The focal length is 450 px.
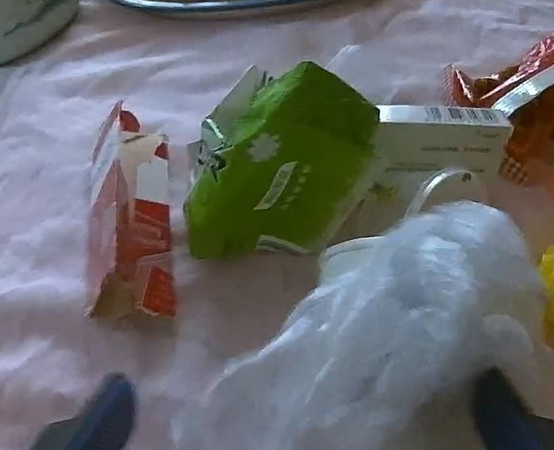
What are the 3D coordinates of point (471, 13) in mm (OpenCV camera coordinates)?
(161, -183, 323)

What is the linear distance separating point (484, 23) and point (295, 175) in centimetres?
26.4

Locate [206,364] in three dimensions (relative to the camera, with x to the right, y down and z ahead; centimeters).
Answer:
(-2.8, 5.4, 16.9)

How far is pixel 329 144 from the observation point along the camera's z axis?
0.161 m

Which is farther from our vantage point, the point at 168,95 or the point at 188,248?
the point at 168,95

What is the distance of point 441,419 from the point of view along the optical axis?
0.313 ft

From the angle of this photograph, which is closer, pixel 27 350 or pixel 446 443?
pixel 446 443

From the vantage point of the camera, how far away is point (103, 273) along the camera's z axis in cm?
17.2

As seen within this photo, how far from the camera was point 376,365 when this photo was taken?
0.325ft

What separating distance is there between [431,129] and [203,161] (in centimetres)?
9.7

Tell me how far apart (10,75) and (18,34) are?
0.037 meters

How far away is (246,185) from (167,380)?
82 mm

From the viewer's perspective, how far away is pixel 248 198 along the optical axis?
16.9 cm

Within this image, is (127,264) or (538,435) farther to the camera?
(127,264)

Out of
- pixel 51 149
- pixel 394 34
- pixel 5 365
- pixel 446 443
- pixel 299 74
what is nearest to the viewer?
pixel 446 443

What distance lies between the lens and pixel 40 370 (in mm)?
169

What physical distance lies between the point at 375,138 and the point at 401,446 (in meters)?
0.120

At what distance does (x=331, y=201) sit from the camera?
0.582ft

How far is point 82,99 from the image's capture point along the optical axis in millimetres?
280

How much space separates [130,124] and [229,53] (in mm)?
114

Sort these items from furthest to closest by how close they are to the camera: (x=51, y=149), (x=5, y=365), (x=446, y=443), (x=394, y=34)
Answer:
1. (x=394, y=34)
2. (x=51, y=149)
3. (x=5, y=365)
4. (x=446, y=443)

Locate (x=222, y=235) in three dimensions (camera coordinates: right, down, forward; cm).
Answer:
(-2.2, 0.4, 17.9)

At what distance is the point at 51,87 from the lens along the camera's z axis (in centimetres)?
29.7
